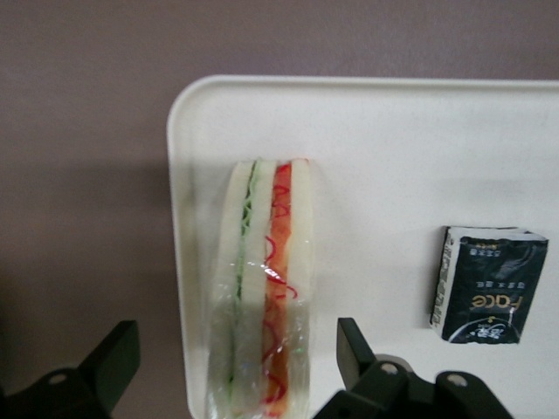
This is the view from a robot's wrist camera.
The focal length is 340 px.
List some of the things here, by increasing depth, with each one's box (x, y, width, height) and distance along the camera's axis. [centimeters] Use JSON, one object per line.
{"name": "wrapped sandwich", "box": [206, 159, 107, 260], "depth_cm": 14.6}
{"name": "black tissue packet", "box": [431, 227, 118, 117], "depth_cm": 21.5}
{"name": "white tray", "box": [168, 76, 391, 343], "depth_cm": 21.8}

